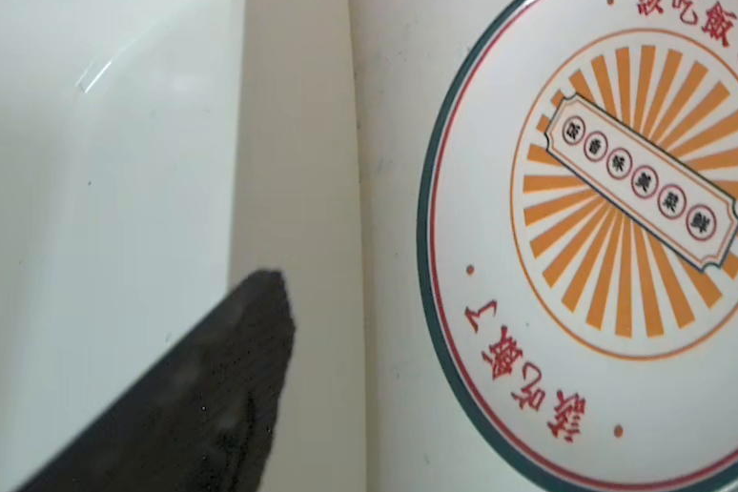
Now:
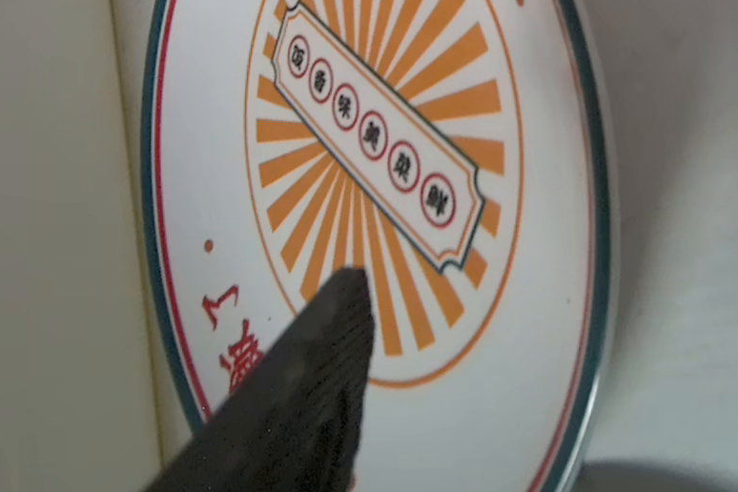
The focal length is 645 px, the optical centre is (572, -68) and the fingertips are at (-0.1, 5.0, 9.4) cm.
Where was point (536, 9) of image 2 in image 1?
out of view
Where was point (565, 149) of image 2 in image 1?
out of view
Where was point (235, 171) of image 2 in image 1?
[500, 213]
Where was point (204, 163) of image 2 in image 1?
[472, 208]
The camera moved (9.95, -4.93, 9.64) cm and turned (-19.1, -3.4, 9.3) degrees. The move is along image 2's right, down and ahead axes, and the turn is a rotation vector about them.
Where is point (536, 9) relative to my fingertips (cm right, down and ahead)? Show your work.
In image 1: out of view, so can't triangulate
Estimated depth ≈ 13.0 cm
Right of the camera = (x − centre x) × depth ÷ focal length = (536 − 572) × 13.0 ÷ 645 = -0.7 cm
Down from the camera = (y − centre y) × depth ÷ focal length = (9 − (-68)) × 13.0 ÷ 645 = 1.6 cm
From the fingertips = (right, down, depth) − fingertips = (-0.7, 1.6, 13.0) − (-0.1, 5.0, 9.4) = (-0.6, -3.4, 3.6) cm
Between the fingers? no
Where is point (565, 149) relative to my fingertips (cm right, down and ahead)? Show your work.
In image 1: out of view, so can't triangulate
Estimated depth ≈ 12.7 cm
Right of the camera ≈ -0.1 cm
Down from the camera ≈ 4.0 cm
From the fingertips = (right, down, depth) − fingertips = (-0.1, 4.0, 12.7) − (-0.1, 5.0, 9.4) = (0.0, -1.0, 3.3) cm
Between the fingers? no
